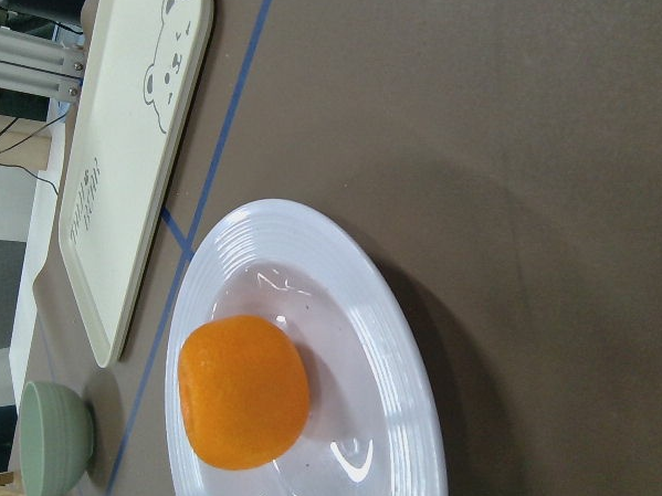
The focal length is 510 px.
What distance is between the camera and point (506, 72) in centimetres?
18.9

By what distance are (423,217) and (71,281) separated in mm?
516

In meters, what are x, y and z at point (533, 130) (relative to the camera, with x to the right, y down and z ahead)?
(0.071, -0.041, 0.180)

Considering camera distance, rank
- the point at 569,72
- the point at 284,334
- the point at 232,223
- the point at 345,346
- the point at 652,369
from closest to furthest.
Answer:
the point at 652,369
the point at 569,72
the point at 345,346
the point at 284,334
the point at 232,223

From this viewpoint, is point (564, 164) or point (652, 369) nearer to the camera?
point (652, 369)

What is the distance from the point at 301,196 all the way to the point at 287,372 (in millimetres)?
101

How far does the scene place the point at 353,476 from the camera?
0.221m

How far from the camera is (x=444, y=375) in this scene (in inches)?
8.02

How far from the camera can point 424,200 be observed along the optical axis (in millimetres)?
215

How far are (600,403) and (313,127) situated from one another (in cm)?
18.9

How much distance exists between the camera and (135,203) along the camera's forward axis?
47.2 cm

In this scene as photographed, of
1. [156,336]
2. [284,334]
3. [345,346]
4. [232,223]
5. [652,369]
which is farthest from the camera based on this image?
[156,336]

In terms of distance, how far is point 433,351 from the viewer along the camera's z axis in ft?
0.684

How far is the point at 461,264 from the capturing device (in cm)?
20.0

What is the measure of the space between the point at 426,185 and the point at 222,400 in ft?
0.409

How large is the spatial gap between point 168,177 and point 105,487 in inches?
13.08

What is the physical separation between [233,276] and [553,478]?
6.96 inches

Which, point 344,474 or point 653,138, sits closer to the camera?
point 653,138

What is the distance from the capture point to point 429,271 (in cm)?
21.2

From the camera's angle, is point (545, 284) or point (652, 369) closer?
point (652, 369)

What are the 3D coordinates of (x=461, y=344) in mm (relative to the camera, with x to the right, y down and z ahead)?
(51, 37, 198)

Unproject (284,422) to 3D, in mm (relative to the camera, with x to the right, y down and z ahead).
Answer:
(-20, 77, 225)

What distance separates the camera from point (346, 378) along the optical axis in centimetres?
22.4
